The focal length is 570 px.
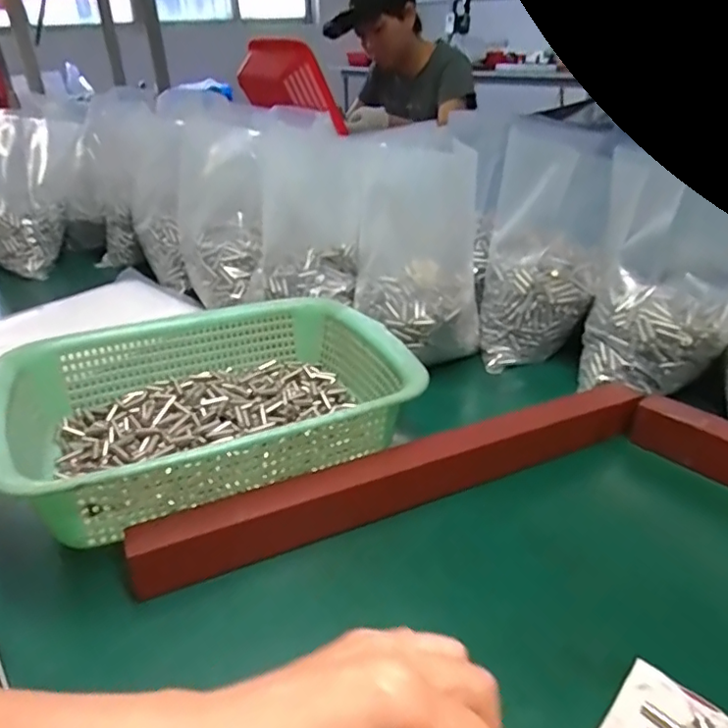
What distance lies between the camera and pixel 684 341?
469mm

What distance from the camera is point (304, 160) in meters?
0.556

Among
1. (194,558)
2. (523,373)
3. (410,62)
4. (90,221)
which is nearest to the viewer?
(194,558)

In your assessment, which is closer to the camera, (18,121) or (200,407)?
(200,407)

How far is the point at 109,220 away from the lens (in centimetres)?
79.0

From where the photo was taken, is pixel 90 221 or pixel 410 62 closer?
pixel 90 221

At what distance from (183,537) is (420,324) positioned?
285 mm

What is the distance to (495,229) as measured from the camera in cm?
58.1

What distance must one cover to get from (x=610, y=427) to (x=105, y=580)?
1.308ft

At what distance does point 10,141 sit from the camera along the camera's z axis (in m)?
0.742

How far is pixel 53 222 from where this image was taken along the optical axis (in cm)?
81.4

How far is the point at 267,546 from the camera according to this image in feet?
1.186

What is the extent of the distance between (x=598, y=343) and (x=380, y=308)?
0.203m

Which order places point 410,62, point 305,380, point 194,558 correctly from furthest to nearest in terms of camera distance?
point 410,62 > point 305,380 > point 194,558

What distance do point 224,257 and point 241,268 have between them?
23mm

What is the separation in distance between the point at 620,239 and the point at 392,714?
454 millimetres

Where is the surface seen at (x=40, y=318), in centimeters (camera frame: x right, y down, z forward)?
(-36.4, -5.1, 63.8)

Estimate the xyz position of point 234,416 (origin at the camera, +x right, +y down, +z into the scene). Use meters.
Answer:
(-0.100, 0.041, 0.439)

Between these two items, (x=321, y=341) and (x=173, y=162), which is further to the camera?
(x=173, y=162)

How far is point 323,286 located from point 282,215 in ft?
0.270

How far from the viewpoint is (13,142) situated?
2.438 feet

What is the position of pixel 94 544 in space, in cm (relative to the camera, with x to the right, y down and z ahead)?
(-16.7, 11.1, 35.1)

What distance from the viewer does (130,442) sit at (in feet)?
1.417
